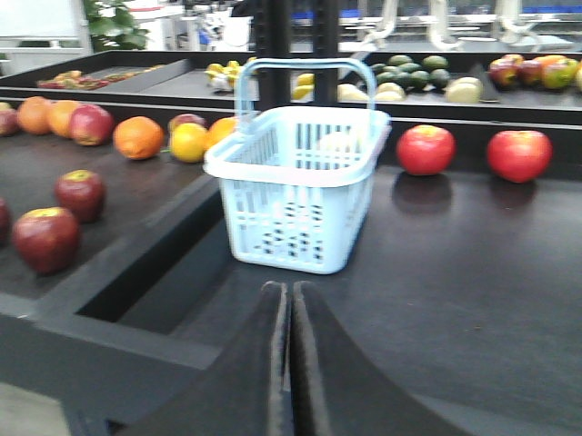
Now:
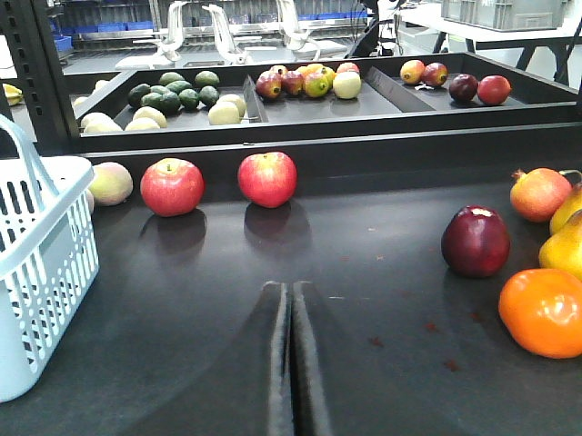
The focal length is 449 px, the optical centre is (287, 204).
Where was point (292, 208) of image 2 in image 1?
[537, 186]
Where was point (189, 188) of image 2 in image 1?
[442, 152]
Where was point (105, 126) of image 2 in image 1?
[357, 95]
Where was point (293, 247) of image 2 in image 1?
[544, 218]
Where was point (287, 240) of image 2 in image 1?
[537, 211]
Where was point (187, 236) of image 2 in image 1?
[437, 193]
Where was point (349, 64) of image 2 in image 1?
out of view
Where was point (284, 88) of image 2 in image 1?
[518, 77]
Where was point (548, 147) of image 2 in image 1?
out of view
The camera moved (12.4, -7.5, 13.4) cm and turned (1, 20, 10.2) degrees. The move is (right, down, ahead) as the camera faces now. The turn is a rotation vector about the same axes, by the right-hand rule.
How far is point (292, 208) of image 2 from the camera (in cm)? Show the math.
Match in image 1: (537, 186)
Lens distortion: small
With the camera's turn undone = (537, 186) rotated by (-1, -20, -10.2) degrees = (354, 170)
Shift in x = 354 − 292 = 62 px
Pixels from centre = 354 − 287 = 67 px
Depth = (focal length × move right − pixels from centre × move ahead) / shift = (449 × 12.4 − 67 × 13.4) / 62 = (5567.6 − 897.8) / 62 = 4669.8 / 62 = 75.3 cm
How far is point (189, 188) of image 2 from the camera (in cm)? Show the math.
Match in image 1: (442, 152)
Lens distortion: small
With the camera's turn undone = (442, 152) rotated by (-1, -20, -10.2) degrees = (270, 151)
Shift in x = 270 − 189 = 81 px
Pixels from centre = 270 − 287 = -17 px
Depth = (focal length × move right − pixels from centre × move ahead) / shift = (449 × 12.4 − (-17) × 13.4) / 81 = (5567.6 − (-227.8)) / 81 = 5795.4 / 81 = 71.5 cm
